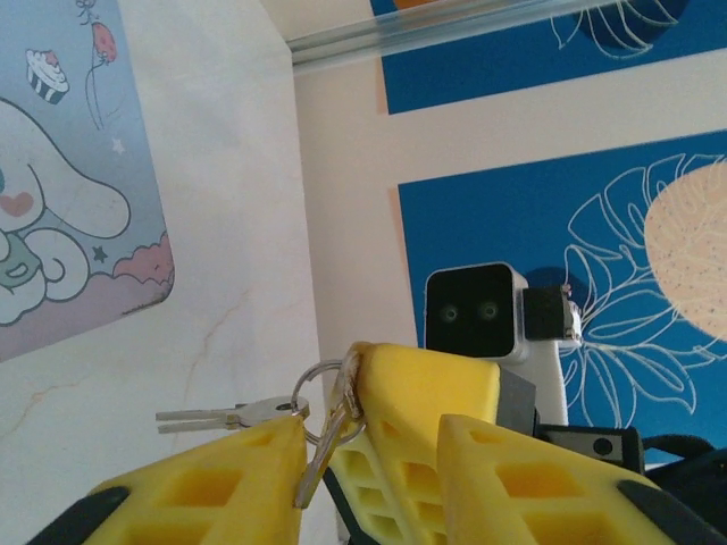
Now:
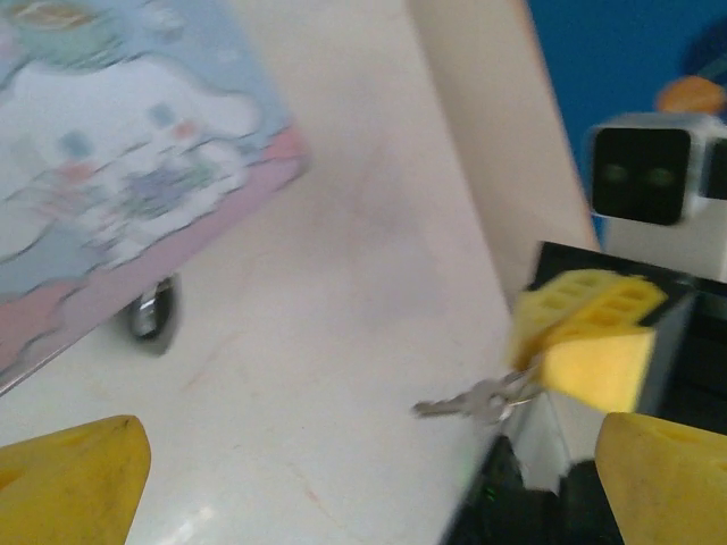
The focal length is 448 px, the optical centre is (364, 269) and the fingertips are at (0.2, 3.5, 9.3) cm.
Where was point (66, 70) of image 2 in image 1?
out of view
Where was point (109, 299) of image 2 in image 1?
out of view
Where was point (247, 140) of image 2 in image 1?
[100, 243]
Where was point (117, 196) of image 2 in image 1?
out of view
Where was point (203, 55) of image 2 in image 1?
[77, 131]
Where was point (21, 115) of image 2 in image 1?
out of view
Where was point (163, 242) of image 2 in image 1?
out of view
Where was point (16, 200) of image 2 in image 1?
out of view
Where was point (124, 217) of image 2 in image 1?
out of view
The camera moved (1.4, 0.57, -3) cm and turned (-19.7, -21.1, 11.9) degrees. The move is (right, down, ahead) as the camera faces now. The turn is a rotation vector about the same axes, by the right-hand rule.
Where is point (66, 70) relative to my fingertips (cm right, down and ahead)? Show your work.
In image 1: out of view, so can't triangulate
Depth ≈ 13.2 cm
Right of the camera = (x - centre x) × depth / focal length = (66 - 364) × 13.2 / 448 = -8.8 cm
Down from the camera = (y - centre y) × depth / focal length = (70 - 269) × 13.2 / 448 = -5.9 cm
Offset = (right, down, depth) - fingertips = (-8.8, -5.9, 13.2) - (0.2, 3.5, 9.3) = (-9.0, -9.4, 3.9) cm
If I closed now, would that point be between the fingertips? no
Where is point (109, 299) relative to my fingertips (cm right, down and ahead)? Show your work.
In image 1: out of view, so can't triangulate
Depth ≈ 12.9 cm
Right of the camera = (x - centre x) × depth / focal length = (109 - 364) × 12.9 / 448 = -7.3 cm
Down from the camera = (y - centre y) × depth / focal length = (299 - 269) × 12.9 / 448 = 0.9 cm
Offset = (right, down, depth) - fingertips = (-7.3, 0.9, 12.9) - (0.2, 3.5, 9.3) = (-7.5, -2.6, 3.6) cm
If I closed now, would that point be between the fingertips? no
